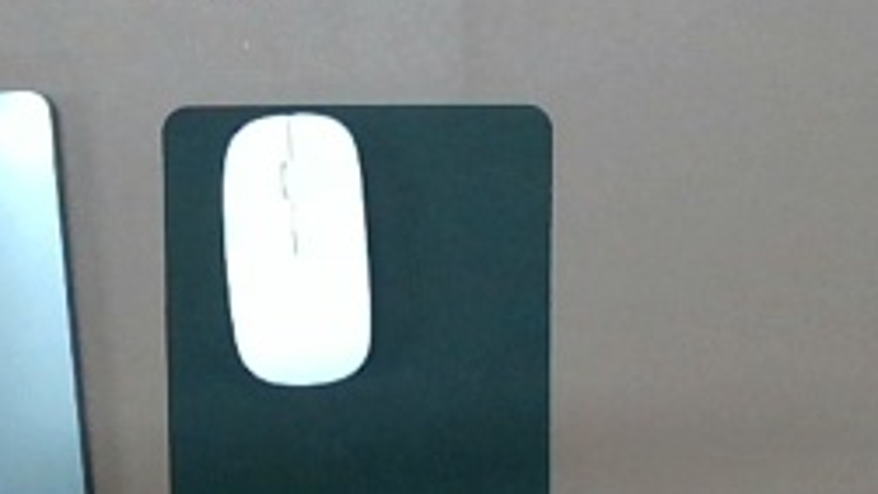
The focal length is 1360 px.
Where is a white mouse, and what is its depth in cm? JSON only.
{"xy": [292, 190], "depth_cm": 56.0}
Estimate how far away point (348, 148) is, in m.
0.563
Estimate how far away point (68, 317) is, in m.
0.570
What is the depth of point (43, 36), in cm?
56.7
